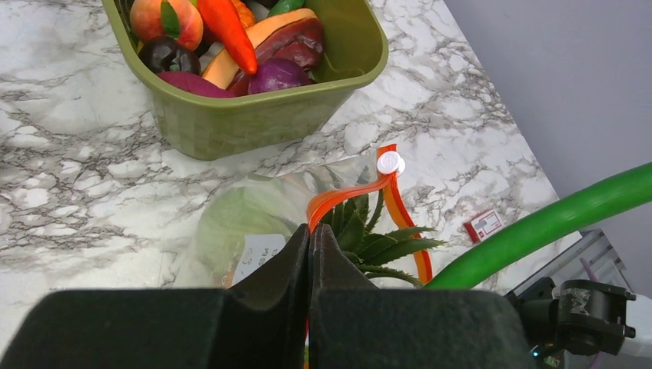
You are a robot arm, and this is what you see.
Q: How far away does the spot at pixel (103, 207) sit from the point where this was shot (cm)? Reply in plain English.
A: Estimated at 37.2 centimeters.
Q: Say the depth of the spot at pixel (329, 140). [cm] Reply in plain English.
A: The camera is 51.6 centimeters from the spot at pixel (329, 140).
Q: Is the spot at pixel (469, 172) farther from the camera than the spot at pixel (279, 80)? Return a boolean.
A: true
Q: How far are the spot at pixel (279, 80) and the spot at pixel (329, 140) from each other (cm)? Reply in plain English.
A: Straight line: 17.4 centimeters.
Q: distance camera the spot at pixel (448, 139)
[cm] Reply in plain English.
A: I'd say 61.5 centimeters.
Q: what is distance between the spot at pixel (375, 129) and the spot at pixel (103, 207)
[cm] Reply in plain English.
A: ~39.9 centimeters
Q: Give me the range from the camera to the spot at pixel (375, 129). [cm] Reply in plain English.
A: It's 55.8 centimeters away.
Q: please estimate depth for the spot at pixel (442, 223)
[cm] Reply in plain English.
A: About 54.3 centimeters from the camera.
